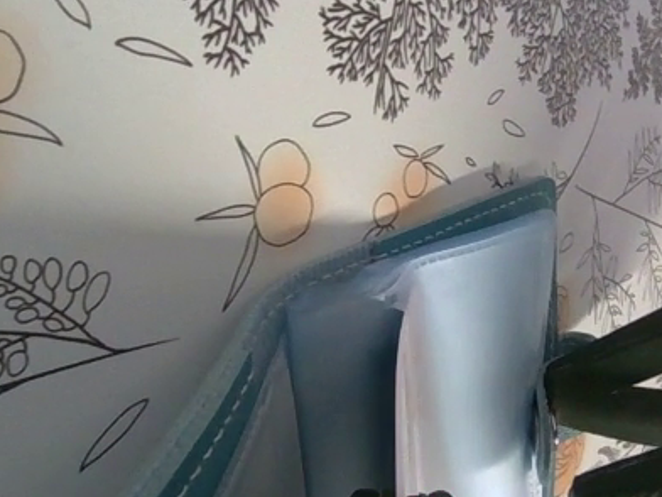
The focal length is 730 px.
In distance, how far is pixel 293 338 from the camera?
0.108m

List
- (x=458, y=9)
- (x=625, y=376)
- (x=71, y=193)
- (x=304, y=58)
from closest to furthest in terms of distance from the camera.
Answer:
1. (x=71, y=193)
2. (x=304, y=58)
3. (x=458, y=9)
4. (x=625, y=376)

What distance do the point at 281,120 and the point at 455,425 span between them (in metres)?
0.063

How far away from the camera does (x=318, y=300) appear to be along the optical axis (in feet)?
0.359

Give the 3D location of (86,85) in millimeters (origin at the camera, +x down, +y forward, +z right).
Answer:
(-18, 82, -26)

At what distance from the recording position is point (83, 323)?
0.086m

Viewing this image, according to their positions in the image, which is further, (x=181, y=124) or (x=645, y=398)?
(x=645, y=398)

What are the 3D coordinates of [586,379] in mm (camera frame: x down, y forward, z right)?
(28, 152, 55)

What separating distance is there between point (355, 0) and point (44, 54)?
0.048 metres

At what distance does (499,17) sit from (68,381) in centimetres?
9.9

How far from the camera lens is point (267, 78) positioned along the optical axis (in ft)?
0.327

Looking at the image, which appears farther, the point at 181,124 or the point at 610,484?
the point at 610,484

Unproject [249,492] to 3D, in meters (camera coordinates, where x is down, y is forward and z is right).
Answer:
(0.034, 0.103, -0.011)

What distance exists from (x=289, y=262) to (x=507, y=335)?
53 millimetres

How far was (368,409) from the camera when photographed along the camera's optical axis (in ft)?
0.365

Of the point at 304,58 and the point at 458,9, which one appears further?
the point at 458,9

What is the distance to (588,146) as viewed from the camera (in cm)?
17.2

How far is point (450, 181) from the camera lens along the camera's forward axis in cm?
13.3

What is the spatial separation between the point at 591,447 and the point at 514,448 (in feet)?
0.227

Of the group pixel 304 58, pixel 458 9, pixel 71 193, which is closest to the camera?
pixel 71 193

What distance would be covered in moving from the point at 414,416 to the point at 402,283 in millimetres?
22

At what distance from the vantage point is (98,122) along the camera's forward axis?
0.084 metres

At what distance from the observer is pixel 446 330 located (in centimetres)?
12.5
